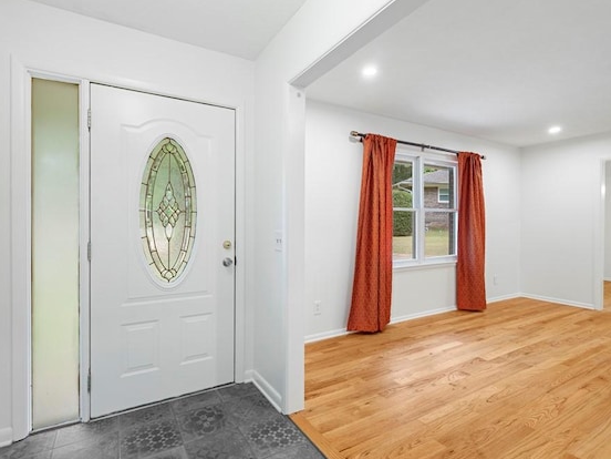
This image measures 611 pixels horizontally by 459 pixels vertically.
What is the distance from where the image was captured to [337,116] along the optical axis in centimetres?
351

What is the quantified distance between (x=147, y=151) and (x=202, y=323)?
49.4 inches

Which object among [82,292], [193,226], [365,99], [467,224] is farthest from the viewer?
[467,224]

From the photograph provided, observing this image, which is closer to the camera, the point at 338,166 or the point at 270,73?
the point at 270,73

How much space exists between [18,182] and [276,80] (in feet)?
5.44

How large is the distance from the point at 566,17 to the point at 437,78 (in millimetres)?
923

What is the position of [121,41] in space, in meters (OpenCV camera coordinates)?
(-1.20, -1.22, 2.02)

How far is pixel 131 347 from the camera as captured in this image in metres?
2.04

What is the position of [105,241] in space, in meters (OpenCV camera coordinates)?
(-1.27, 0.07, 1.96)

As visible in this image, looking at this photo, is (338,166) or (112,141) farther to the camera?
(338,166)

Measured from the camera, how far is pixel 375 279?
3534 millimetres

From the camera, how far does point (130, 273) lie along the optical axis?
2042 mm

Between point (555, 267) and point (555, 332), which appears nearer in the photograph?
point (555, 332)

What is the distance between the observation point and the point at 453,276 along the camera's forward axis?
15.0 feet

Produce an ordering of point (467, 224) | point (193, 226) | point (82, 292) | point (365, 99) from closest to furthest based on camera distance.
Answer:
point (82, 292)
point (193, 226)
point (365, 99)
point (467, 224)

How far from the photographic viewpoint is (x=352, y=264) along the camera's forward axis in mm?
3627

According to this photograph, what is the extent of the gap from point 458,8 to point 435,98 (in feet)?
4.64

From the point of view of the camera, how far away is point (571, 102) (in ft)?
11.3

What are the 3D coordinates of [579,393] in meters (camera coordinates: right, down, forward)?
(1.99, 1.19, 2.39)

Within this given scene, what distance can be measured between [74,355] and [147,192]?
3.61ft

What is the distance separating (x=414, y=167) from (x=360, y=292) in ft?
6.13

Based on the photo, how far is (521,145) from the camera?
5315 millimetres

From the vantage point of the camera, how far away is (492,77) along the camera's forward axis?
2834 millimetres
